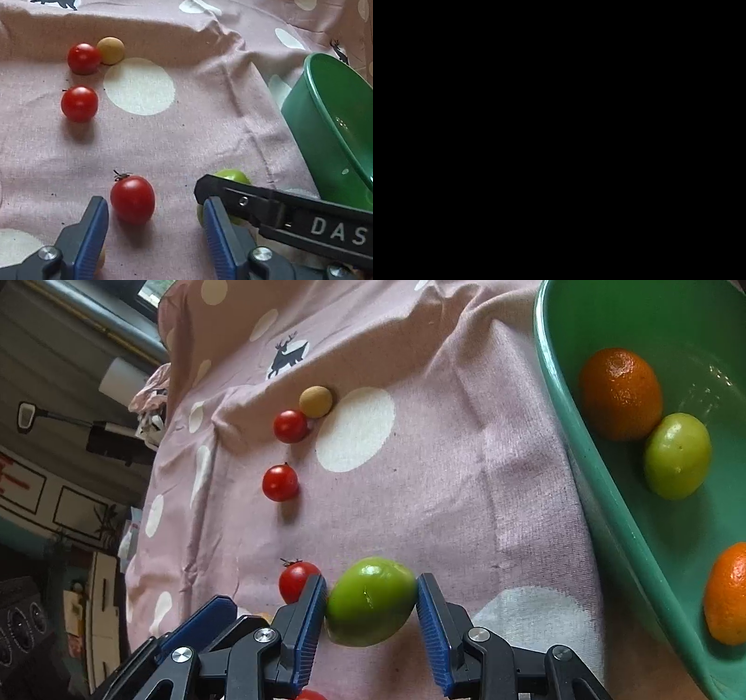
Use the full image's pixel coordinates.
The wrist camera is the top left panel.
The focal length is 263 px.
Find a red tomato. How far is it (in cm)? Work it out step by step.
Location: (133, 204)
Opposite edges: (127, 224), (137, 175)
Size in the image = √((137 - 127)² + (224 - 175)²) = 50 px
Physical size ≈ 3.0 cm
Depth = focal length × physical size / size in the image = 263 × 3.0 / 50 = 15.8 cm
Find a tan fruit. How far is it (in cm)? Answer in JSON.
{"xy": [111, 49], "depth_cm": 22.3}
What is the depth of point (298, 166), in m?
0.193
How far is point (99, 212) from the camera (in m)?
0.102
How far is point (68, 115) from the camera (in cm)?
18.0
